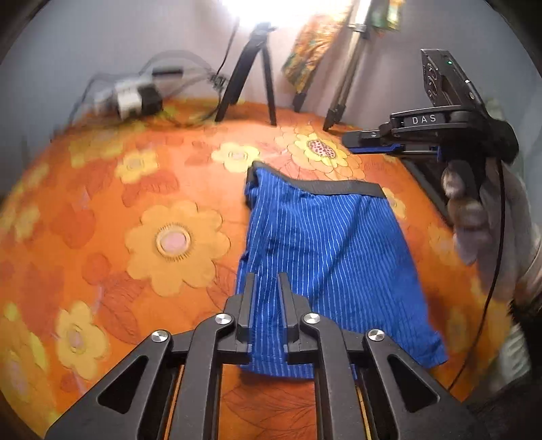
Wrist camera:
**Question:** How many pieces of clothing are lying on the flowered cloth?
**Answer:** One

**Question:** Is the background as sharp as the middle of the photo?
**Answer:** No, the background is blurry while the middle is fairly sharp.

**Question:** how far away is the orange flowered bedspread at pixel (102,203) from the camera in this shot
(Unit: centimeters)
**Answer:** 18.9 centimeters.

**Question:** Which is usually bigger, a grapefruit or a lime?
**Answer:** A grapefruit is usually bigger than a lime.

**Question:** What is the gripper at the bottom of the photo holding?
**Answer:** Nothing

